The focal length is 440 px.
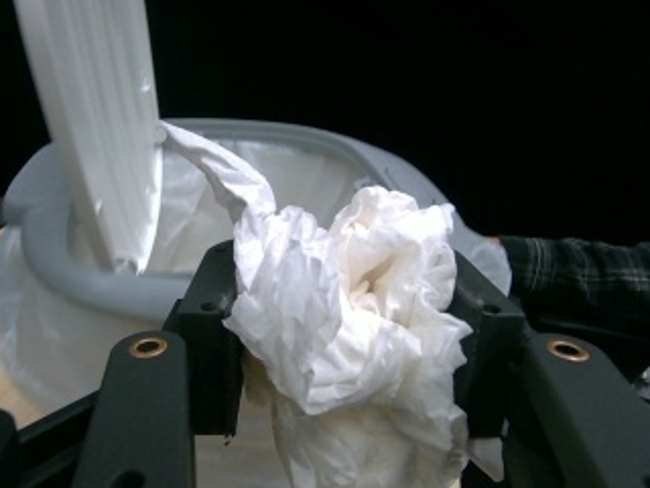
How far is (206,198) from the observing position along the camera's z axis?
29.1 centimetres

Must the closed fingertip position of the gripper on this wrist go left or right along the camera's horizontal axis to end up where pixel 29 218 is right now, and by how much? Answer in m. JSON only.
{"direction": "left", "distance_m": 0.126}

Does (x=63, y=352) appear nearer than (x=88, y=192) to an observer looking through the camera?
No

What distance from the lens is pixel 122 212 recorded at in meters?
0.189

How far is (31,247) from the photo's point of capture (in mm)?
166

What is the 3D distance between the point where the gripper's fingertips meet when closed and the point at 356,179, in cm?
18.0

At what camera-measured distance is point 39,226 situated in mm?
172

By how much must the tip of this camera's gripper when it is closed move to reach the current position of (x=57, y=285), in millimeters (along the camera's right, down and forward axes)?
(-99, 8, 40)

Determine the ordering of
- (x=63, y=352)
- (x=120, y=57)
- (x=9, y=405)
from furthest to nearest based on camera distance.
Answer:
(x=9, y=405) > (x=120, y=57) > (x=63, y=352)

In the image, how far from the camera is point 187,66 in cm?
139.0

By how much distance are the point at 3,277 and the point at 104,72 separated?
0.100 m

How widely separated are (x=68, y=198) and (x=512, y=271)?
46.8cm

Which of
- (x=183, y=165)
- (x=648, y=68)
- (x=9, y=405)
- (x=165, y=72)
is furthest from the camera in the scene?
(x=165, y=72)

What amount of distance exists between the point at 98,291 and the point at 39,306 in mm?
30

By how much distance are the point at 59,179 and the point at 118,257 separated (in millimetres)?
71

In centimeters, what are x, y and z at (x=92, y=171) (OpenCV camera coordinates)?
(-7.8, -2.4, 14.2)

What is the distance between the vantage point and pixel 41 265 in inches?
6.27

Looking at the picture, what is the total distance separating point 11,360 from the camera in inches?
6.85

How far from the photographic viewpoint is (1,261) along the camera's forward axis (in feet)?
0.595

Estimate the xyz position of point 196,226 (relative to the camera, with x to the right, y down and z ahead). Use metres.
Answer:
(-0.087, -0.012, 0.290)

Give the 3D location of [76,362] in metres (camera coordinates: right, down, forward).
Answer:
(-0.096, 0.046, 0.161)

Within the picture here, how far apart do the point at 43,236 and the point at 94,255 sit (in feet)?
0.119

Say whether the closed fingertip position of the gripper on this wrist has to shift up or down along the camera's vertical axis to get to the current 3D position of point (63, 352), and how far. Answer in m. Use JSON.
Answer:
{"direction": "down", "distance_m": 0.034}

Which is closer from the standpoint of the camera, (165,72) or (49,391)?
(49,391)

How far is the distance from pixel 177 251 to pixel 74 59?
0.164 metres

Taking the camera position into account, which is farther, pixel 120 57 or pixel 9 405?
pixel 9 405

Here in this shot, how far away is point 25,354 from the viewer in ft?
0.547
